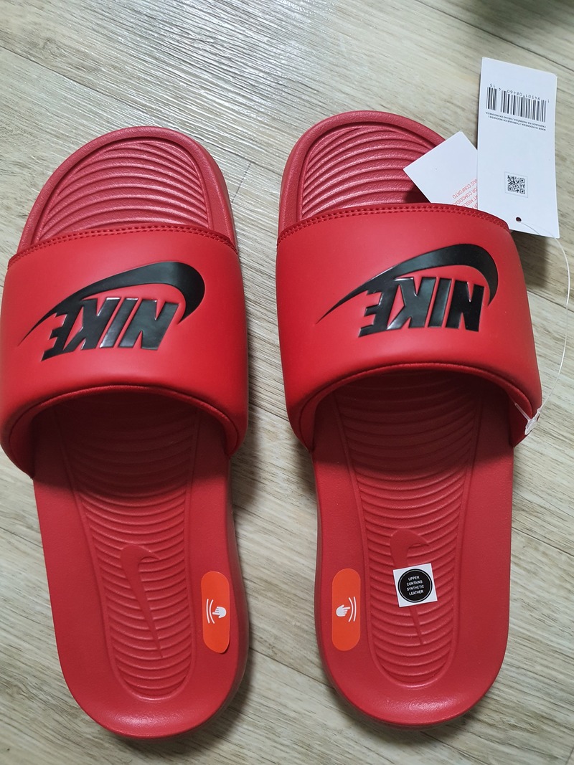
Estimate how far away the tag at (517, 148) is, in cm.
29.5
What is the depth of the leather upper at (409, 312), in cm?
26.3
